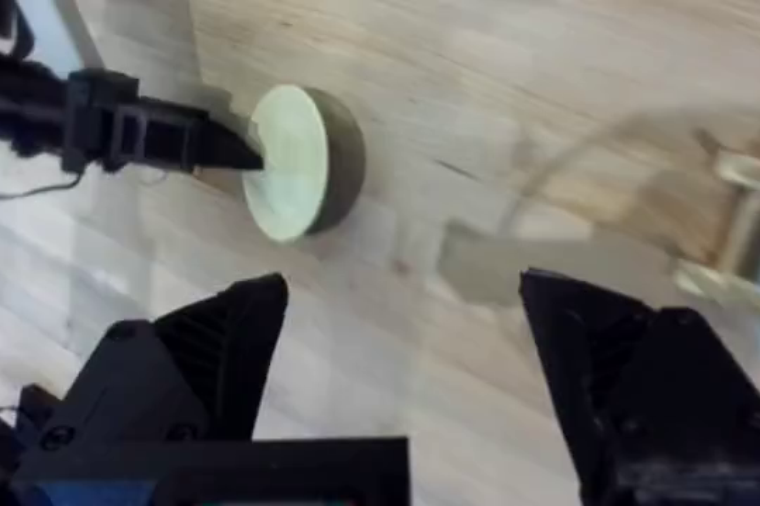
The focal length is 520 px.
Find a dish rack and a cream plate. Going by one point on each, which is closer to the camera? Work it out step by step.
Dish rack: pixel (746, 211), depth ≈ 30.2 cm
Cream plate: pixel (289, 160), depth ≈ 38.9 cm
Compare the depths: 30.2 < 38.9
Closer: dish rack
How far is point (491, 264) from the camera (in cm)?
36.7
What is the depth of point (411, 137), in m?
0.378
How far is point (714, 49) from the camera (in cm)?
30.7
